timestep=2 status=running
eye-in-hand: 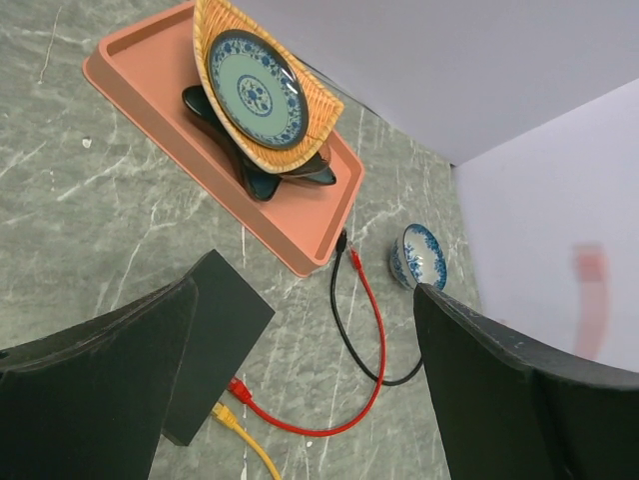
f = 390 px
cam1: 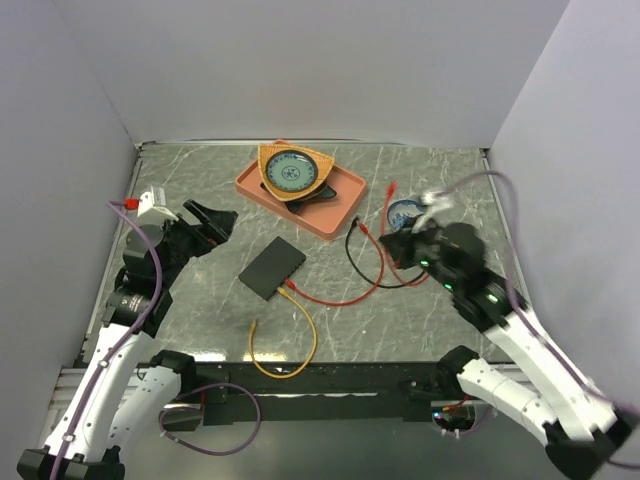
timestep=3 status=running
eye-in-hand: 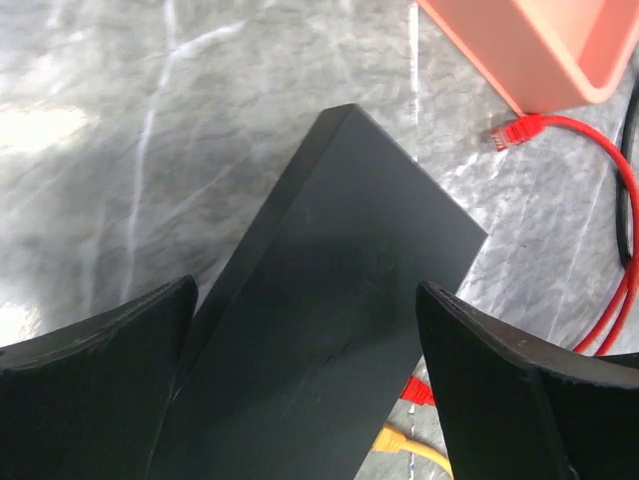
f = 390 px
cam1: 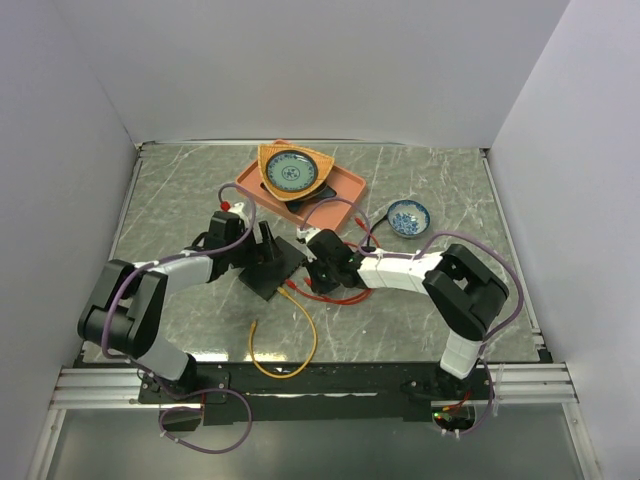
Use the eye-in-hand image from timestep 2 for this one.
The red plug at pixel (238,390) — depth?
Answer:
39.1 cm.
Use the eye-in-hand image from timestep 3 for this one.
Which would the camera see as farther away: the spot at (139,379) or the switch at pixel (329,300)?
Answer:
The switch at pixel (329,300).
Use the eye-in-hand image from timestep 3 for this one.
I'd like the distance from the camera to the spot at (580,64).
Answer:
21.1 cm.
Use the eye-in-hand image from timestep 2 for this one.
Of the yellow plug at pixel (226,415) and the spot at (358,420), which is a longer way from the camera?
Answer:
The spot at (358,420).
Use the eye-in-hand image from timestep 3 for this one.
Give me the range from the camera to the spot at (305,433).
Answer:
16.2 cm.
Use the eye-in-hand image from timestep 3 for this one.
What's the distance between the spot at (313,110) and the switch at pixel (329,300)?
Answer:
8.0 cm.
